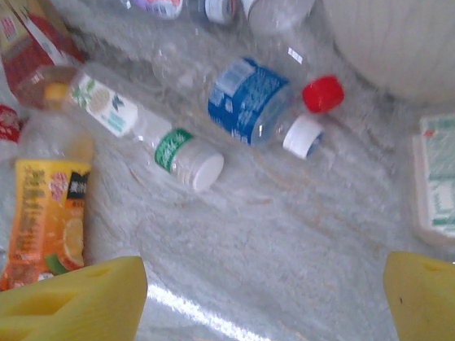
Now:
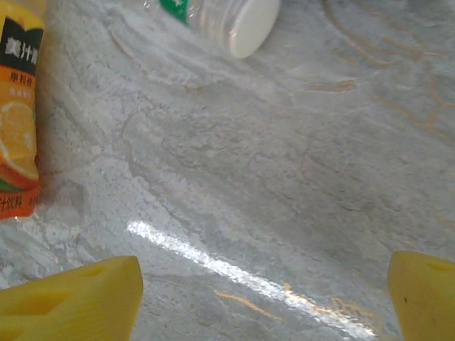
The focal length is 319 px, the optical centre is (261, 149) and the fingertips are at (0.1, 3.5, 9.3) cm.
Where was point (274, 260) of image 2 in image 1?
[229, 314]
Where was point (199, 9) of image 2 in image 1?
[177, 167]
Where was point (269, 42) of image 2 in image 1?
[223, 175]
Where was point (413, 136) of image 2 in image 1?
[308, 231]
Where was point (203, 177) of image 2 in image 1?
[186, 260]
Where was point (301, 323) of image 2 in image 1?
out of view
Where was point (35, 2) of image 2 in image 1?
[86, 155]
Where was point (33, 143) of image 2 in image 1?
[81, 242]
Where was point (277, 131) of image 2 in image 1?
[229, 230]
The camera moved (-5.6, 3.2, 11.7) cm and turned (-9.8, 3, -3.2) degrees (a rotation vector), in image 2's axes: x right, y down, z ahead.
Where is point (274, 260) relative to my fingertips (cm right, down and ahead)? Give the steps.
In image 1: (229, 314)
Lens distortion: small
With the camera's turn undone = (229, 314) rotated by (9.8, -3, 3.2) degrees = (208, 248)
Shift in x = 208 - 274 = -66 px
Pixels from centre = 208 - 261 = -53 px
Depth = (focal length × move right - pixels from centre × move ahead) / shift = (319 × (-5.6) - (-53) × 11.7) / (-66) = (-1786.4 - (-620.1)) / (-66) = -1166.3 / (-66) = 17.7 cm
Right of the camera = (x - centre x) × depth / focal length = (274 - 261) × 17.7 / 319 = 0.7 cm
Down from the camera = (y - centre y) × depth / focal length = (260 - 149) × 17.7 / 319 = 6.2 cm
Offset = (right, down, depth) - fingertips = (0.7, 6.2, 17.7) - (0.1, 3.5, 9.3) = (0.6, 2.7, 8.4) cm
If I closed now, would that point be between the fingertips? no
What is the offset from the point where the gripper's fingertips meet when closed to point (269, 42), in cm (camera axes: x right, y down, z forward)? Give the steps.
In image 1: (223, 175)
Lens distortion: small
With the camera's turn undone = (223, 175) rotated by (9.8, -3, 3.2) degrees = (206, 118)
Shift in y = 118 - 42 = 76 px
Pixels from centre = 118 - 149 = -31 px
Depth = (focal length × move down - pixels from centre × move ahead) / shift = (319 × 3.2 - (-31) × 11.7) / 76 = (1020.8 - (-362.7)) / 76 = 1383.5 / 76 = 18.2 cm
Right of the camera = (x - centre x) × depth / focal length = (269 - 261) × 18.2 / 319 = 0.5 cm
Down from the camera = (y - centre y) × depth / focal length = (42 - 149) × 18.2 / 319 = -6.1 cm
Offset = (right, down, depth) - fingertips = (0.5, -6.1, 18.2) - (0.1, 3.5, 9.3) = (0.4, -9.6, 8.9) cm
If I closed now, would that point be between the fingertips? no
